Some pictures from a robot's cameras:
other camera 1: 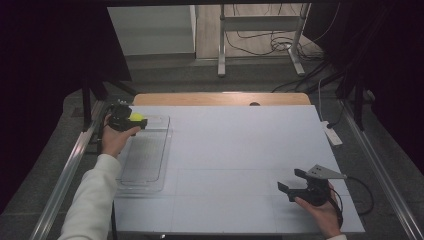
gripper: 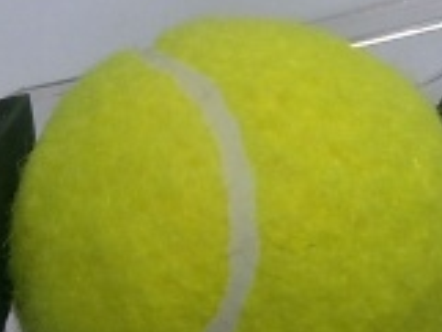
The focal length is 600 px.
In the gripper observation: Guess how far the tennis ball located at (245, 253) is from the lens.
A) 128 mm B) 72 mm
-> B
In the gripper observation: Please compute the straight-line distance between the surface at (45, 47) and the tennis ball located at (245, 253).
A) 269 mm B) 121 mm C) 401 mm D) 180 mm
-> D
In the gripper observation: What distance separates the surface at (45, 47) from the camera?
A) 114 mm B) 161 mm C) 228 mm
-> C
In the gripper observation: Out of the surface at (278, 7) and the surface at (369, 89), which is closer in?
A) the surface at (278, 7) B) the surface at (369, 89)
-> B
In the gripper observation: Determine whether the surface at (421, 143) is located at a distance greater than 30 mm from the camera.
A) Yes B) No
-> A
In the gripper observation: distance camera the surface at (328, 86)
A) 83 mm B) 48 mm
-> A
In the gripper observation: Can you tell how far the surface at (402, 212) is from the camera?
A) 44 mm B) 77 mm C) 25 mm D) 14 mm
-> B
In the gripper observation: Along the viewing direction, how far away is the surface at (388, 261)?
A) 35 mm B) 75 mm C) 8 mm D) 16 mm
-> B
